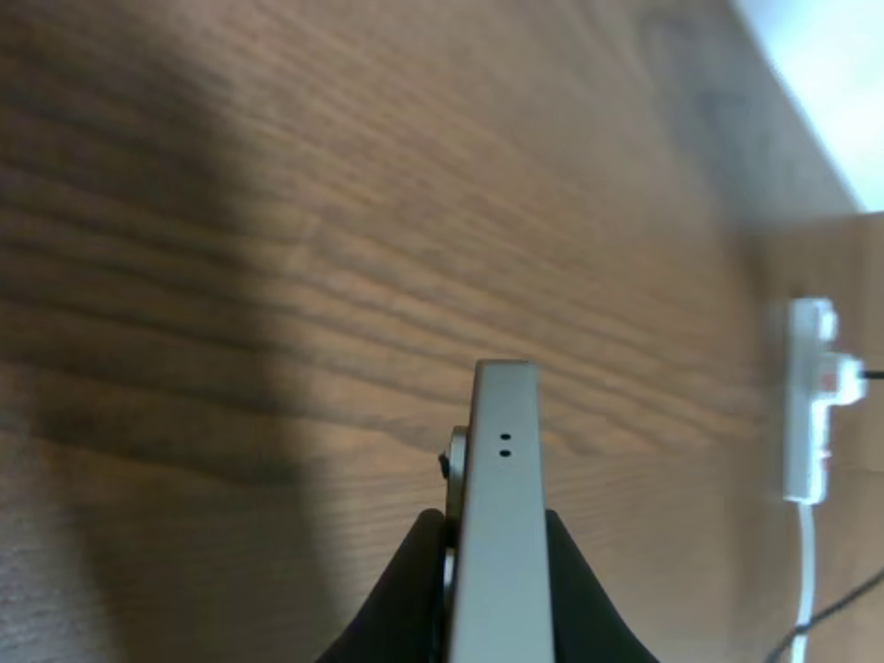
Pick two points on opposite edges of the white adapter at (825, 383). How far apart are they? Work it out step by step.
True size ~ 20.3 cm
Opposite edges: (821, 500), (828, 301)
Apparent size = sqrt((828 - 821)**2 + (500 - 301)**2) = 199 px
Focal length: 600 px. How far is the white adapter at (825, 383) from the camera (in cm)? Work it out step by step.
Depth = focal length * true size / apparent size = 600 * 20.3 / 199 = 61.2 cm
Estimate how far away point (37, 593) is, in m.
0.130
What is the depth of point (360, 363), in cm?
19.8
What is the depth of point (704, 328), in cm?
43.1
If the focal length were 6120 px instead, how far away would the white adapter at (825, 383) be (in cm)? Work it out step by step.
Depth = focal length * true size / apparent size = 6120 * 20.3 / 199 = 624.3 cm
